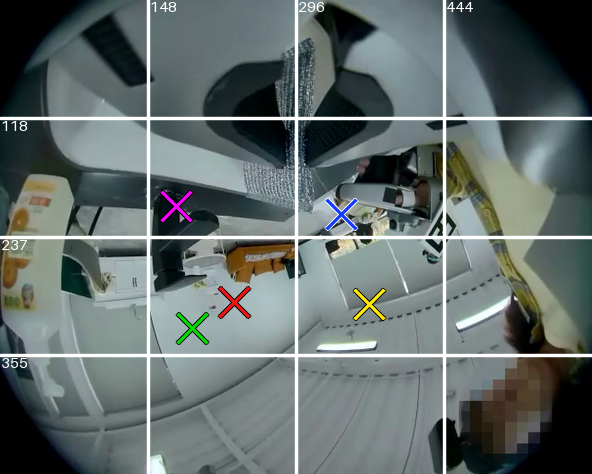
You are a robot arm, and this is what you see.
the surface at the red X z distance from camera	2.51 metres
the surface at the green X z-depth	1.76 metres
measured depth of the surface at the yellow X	3.16 metres
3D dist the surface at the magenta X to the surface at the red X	2.85 metres
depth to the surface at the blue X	3.24 metres
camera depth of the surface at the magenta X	0.22 metres
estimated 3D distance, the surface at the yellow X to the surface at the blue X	2.43 metres
